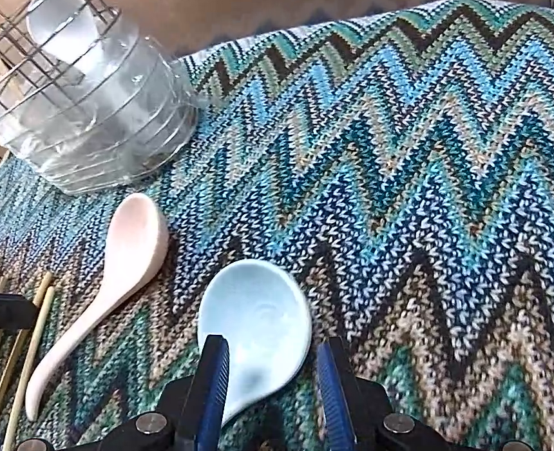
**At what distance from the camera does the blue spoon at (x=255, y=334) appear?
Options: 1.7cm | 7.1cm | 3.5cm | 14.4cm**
14.4cm

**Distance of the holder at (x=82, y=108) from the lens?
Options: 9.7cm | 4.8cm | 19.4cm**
19.4cm

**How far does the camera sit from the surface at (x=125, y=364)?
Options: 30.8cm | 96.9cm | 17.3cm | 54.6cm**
17.3cm

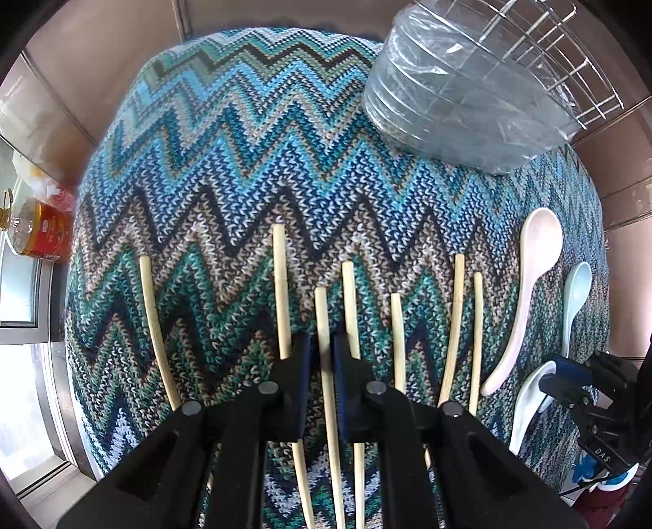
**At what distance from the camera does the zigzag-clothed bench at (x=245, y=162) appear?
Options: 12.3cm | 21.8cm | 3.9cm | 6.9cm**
12.3cm

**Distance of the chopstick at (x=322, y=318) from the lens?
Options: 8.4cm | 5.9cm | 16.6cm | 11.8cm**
11.8cm

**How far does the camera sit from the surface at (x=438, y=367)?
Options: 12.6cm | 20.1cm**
12.6cm

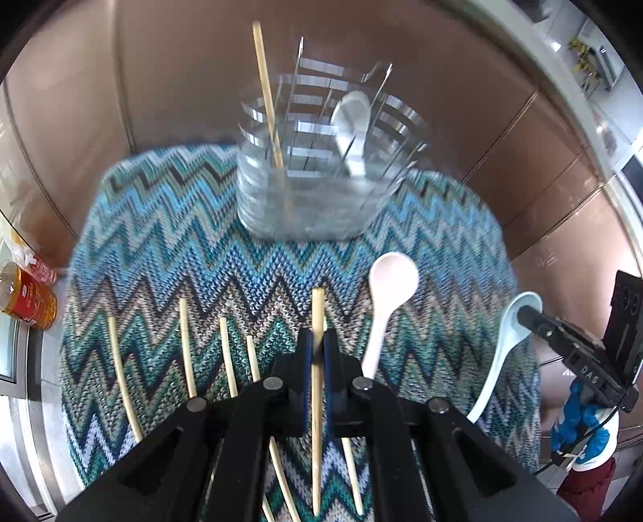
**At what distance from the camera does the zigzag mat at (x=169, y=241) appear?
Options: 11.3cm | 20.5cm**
20.5cm

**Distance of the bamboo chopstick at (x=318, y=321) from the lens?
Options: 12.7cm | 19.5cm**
12.7cm

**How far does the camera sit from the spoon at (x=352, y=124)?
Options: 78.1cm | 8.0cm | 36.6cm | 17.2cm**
17.2cm

